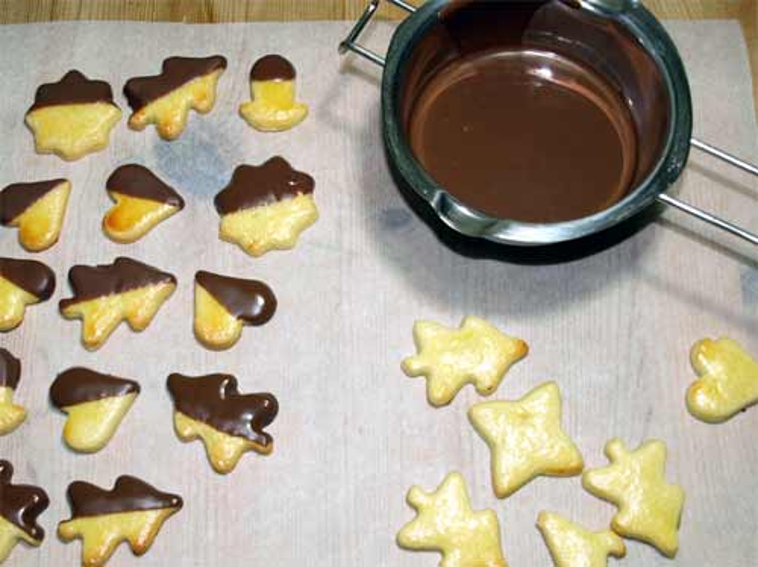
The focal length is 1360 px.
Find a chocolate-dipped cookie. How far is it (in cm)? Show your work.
Pixel: (115, 297)
Endpoints: (62, 314), (175, 278)
Size in the image = sqrt((175 - 62)^2 + (314 - 278)^2) = 119 px
Physical size ≈ 5.8 cm
Depth = focal length * physical size / size in the image = 1360 * 5.8 / 119 = 66.3 cm
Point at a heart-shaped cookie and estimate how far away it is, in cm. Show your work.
Pixel: (138, 203)
Endpoints: (108, 237), (159, 179)
Size in the image = sqrt((159 - 108)^2 + (237 - 179)^2) = 77 px
Physical size ≈ 3.9 cm
Depth = focal length * physical size / size in the image = 1360 * 3.9 / 77 = 68.9 cm
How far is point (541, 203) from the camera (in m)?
0.659
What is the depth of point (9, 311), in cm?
66.7
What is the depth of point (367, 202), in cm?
69.5
